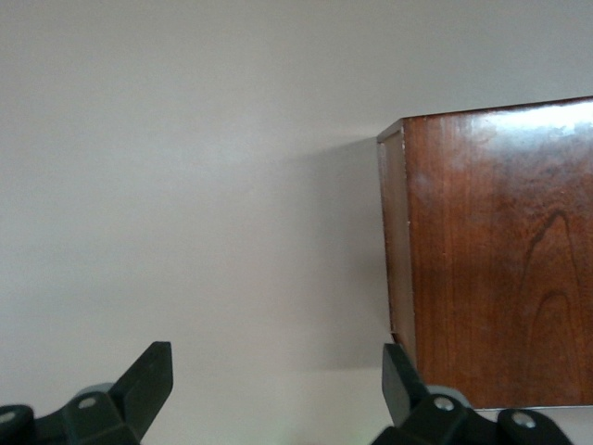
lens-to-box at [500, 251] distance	15.2 inches
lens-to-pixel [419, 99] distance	22.3 inches
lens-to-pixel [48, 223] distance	25.6 inches
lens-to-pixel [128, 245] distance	25.4 inches
